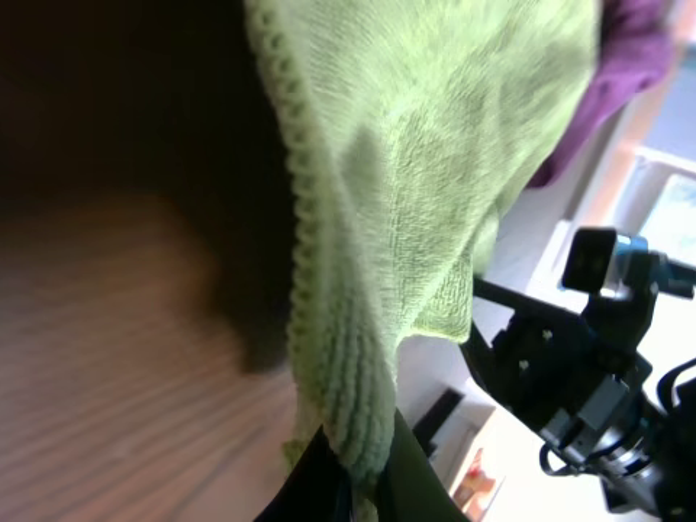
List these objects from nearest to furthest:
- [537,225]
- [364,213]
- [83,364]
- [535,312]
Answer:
1. [83,364]
2. [364,213]
3. [535,312]
4. [537,225]

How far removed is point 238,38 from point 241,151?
25 millimetres

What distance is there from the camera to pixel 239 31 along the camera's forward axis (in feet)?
0.32

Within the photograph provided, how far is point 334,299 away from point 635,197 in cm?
340.8

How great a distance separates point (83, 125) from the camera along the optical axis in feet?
0.26

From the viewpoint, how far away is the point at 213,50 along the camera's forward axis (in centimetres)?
9.4

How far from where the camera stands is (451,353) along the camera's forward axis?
0.49 meters

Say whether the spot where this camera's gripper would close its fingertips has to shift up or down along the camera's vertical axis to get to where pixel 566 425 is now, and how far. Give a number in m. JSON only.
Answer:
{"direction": "down", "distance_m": 0.047}

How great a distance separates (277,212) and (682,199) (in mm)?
3353

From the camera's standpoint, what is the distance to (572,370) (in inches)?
9.63

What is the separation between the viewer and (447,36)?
14.8 centimetres

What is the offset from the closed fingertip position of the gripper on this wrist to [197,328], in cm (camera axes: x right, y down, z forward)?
(-4.3, -1.5, 3.5)

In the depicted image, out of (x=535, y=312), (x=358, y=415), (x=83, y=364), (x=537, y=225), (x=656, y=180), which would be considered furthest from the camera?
(x=656, y=180)

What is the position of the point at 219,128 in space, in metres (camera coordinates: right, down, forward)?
(-0.028, -0.029, 0.105)

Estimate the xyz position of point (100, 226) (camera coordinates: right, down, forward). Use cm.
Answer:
(-4.8, -0.7, 9.1)

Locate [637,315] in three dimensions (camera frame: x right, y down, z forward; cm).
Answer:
(16.0, 3.0, 25.5)

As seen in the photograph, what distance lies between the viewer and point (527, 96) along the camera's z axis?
0.18 metres

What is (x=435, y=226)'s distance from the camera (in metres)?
0.16

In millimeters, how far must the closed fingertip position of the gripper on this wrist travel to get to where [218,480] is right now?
114

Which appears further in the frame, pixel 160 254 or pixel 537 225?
pixel 537 225

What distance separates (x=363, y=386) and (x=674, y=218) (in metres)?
3.39

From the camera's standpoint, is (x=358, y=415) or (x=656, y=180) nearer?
(x=358, y=415)

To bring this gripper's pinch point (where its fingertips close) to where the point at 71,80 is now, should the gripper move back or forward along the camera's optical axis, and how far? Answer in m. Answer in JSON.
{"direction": "back", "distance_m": 0.020}

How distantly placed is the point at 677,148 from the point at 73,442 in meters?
3.19

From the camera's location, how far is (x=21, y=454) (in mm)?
100

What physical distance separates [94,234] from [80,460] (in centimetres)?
6.2

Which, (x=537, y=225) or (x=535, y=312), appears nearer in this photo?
(x=535, y=312)
